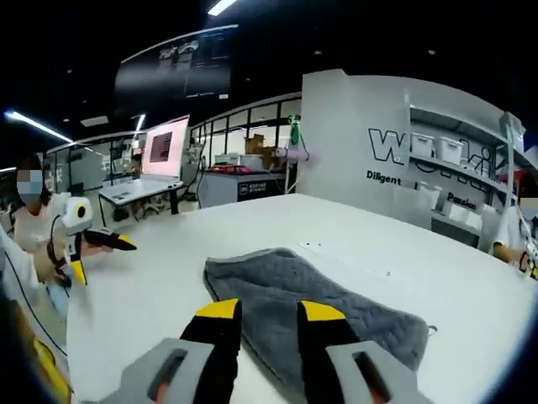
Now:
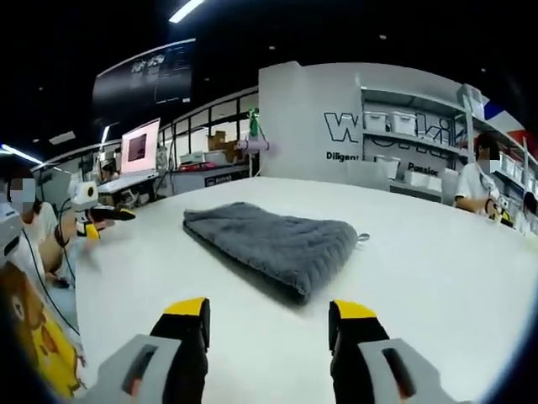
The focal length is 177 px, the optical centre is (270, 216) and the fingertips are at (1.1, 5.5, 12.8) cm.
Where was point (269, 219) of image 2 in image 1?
[327, 296]
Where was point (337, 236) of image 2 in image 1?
[414, 348]
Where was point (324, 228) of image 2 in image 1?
[401, 332]
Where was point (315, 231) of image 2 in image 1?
[391, 334]
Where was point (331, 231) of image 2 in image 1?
[409, 338]
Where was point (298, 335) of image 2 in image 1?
out of view
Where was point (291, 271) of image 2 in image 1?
out of view
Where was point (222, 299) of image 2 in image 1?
out of view
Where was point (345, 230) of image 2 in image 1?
[423, 337]
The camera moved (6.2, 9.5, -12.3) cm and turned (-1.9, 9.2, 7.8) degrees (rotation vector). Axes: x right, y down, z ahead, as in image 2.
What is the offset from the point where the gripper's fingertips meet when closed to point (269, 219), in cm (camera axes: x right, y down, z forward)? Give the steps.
Match in image 1: (327, 296)
Lens distortion: too large to triangulate
Estimated depth ≈ 37.0 cm
Right of the camera ≈ -0.1 cm
Down from the camera ≈ 0.5 cm
Offset = (right, down, depth) − fingertips = (-0.1, 0.5, 37.0) − (1.1, 5.5, 12.8) = (-1.2, -5.0, 24.2) cm
Between the fingers? no
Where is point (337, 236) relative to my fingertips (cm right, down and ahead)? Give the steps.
Match in image 1: (414, 348)
Lens distortion: too large to triangulate
Estimated depth ≈ 26.2 cm
Right of the camera ≈ 10.5 cm
Down from the camera ≈ 3.0 cm
Offset = (right, down, depth) − fingertips = (10.5, 3.0, 26.2) − (1.1, 5.5, 12.8) = (9.4, -2.5, 13.4) cm
Between the fingers? no
